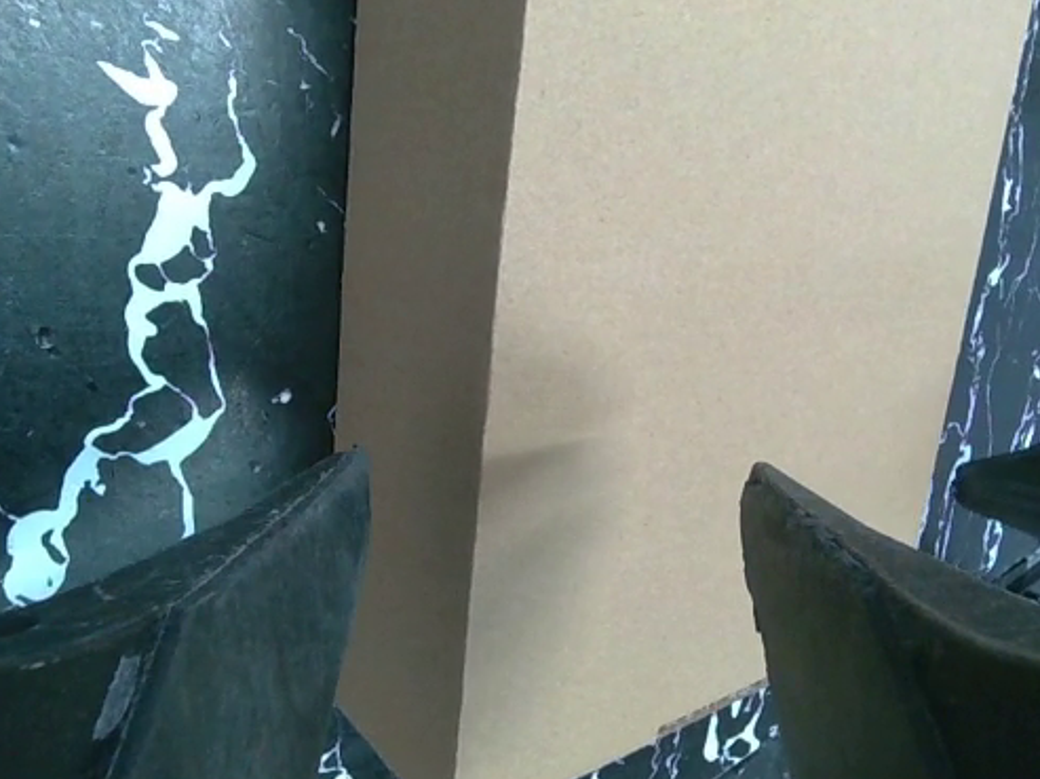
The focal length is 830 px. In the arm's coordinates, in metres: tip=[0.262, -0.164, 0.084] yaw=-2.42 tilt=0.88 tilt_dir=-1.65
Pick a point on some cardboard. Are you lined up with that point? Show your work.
Cardboard: at (676, 140)
Spot straight below the gripper: (525, 465)
Gap right in the picture ≈ 0.036 m
Gap up in the picture ≈ 0.058 m
Picture right, in the arm's axes = (cos(yaw), sin(yaw)) = (cos(-2.42), sin(-2.42)) = (-0.751, -0.661)
Picture up, in the arm's axes = (-sin(yaw), cos(yaw)) = (0.661, -0.751)
Move = gap right × picture right + gap up × picture up = 0.036 × (-0.751, -0.661) + 0.058 × (0.661, -0.751) = (0.011, -0.067) m
New position = tip + move = (0.262, -0.164) + (0.011, -0.067) = (0.273, -0.231) m
Distance to move = √(0.011² + (-0.067)²) = 0.068 m
Lined up (within 0.02 m)? 0.068 ≥ 0.02, so no
